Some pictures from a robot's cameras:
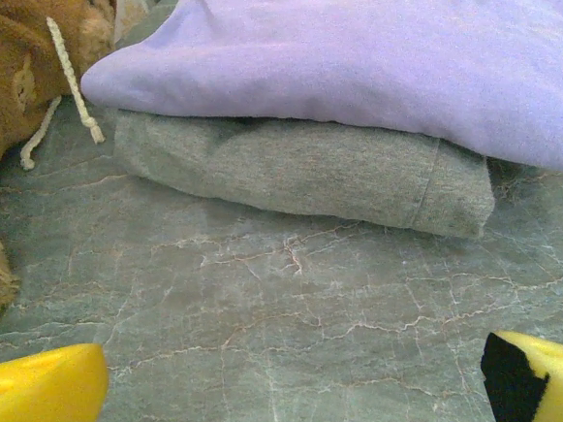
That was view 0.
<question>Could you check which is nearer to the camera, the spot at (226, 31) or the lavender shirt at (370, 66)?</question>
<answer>lavender shirt at (370, 66)</answer>
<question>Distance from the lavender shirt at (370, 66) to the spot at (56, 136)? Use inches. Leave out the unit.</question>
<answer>8.9</answer>
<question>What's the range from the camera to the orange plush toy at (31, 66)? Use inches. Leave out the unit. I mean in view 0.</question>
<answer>9.4</answer>
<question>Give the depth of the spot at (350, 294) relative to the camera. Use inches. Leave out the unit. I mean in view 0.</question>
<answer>6.8</answer>
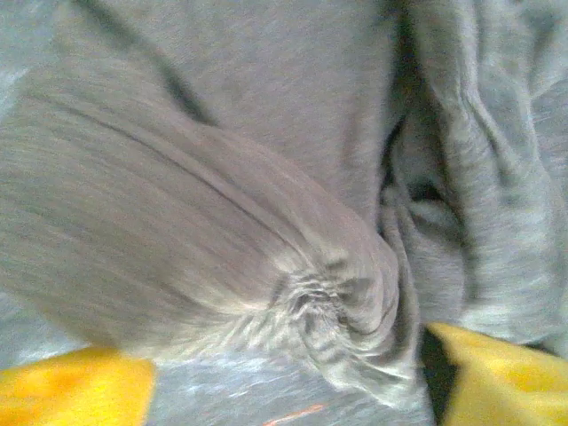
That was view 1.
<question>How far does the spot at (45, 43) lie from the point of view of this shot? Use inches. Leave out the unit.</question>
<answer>5.6</answer>
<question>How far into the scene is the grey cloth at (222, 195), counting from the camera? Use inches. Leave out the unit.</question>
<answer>5.3</answer>
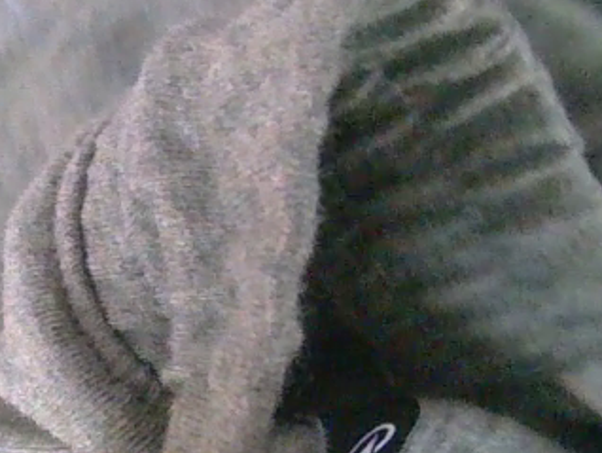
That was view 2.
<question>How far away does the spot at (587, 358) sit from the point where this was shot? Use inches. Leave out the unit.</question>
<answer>6.5</answer>
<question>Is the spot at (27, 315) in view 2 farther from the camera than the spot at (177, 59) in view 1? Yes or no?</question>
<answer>no</answer>
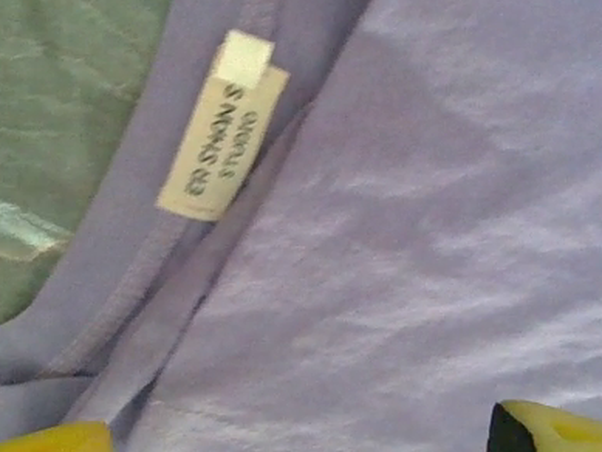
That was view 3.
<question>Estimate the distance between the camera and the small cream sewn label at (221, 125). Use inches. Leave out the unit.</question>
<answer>5.4</answer>
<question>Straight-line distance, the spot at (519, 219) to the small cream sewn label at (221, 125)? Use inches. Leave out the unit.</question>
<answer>3.2</answer>
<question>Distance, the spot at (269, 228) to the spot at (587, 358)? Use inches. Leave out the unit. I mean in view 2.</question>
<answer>4.4</answer>
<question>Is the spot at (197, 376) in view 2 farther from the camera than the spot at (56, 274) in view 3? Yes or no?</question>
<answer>no</answer>
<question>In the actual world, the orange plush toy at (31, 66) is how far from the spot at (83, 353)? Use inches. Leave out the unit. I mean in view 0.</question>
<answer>8.8</answer>
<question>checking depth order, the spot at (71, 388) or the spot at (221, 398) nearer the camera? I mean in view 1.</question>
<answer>spot at (71, 388)</answer>
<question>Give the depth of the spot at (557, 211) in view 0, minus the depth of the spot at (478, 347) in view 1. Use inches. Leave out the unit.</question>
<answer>4.3</answer>
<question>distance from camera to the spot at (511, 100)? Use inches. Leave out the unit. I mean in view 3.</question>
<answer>5.8</answer>
